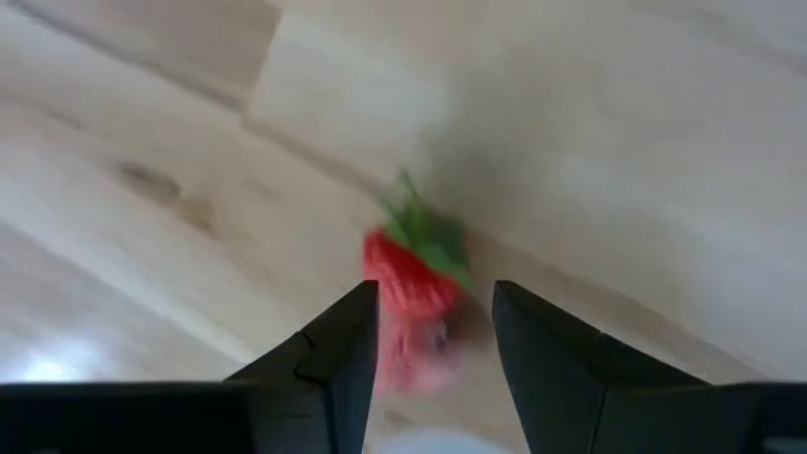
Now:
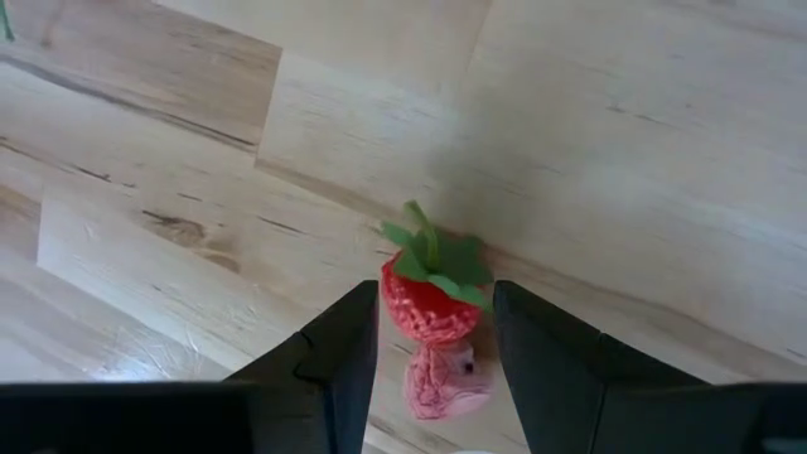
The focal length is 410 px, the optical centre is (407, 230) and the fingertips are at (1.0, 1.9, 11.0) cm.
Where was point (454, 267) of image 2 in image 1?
[436, 243]
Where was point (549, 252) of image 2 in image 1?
[526, 240]
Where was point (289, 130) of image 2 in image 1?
[282, 92]
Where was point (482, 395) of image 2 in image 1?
[450, 373]
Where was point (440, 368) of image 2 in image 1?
[412, 343]
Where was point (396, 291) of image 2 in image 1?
[377, 261]
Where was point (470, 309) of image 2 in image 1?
[449, 286]
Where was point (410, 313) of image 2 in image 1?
[389, 283]
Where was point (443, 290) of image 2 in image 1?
[424, 265]
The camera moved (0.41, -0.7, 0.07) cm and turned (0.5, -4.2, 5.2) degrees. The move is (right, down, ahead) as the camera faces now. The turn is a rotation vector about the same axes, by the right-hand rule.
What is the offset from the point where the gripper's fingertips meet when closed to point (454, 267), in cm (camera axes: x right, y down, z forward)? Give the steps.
In image 1: (436, 243)
Lens distortion: small
Without the rotation = (436, 243) rotated by (-0.5, 4.2, -5.2) degrees = (468, 243)
Disparity in y = 243 - 267 = -24 px
Pixels from centre = 243 - 230 = 13 px
Depth = (focal length * move down - pixels from centre * move ahead) / disparity = (410 * (-0.7) - 13 * 0.07) / (-24) = (-287 - 0.91) / (-24) = -287.91 / (-24) = 12.0 cm
Right of the camera = (x - centre x) * depth / focal length = (454 - 407) * 12.0 / 410 = 1.4 cm
Down from the camera = (y - centre y) * depth / focal length = (267 - 230) * 12.0 / 410 = 1.1 cm
From the fingertips = (right, down, depth) - fingertips = (1.4, 1.1, 12.0) - (1.0, 1.9, 11.0) = (0.4, -0.8, 1.0) cm
Between the fingers? maybe
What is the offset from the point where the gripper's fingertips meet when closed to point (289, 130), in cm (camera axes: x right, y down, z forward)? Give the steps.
In image 1: (282, 92)
Lens distortion: small
Without the rotation = (282, 92) rotated by (-0.5, 4.2, -5.2) degrees = (303, 109)
Disparity in y = 109 - 130 = -21 px
Pixels from centre = 109 - 230 = -121 px
Depth = (focal length * move down - pixels from centre * move ahead) / disparity = (410 * (-0.7) - (-121) * 0.07) / (-21) = (-287 - (-8.47)) / (-21) = -278.53 / (-21) = 13.3 cm
Right of the camera = (x - centre x) * depth / focal length = (289 - 407) * 13.3 / 410 = -3.8 cm
Down from the camera = (y - centre y) * depth / focal length = (130 - 230) * 13.3 / 410 = -3.2 cm
From the fingertips = (right, down, depth) - fingertips = (-3.8, -3.2, 13.3) - (1.0, 1.9, 11.0) = (-4.8, -5.1, 2.3) cm
Between the fingers? no
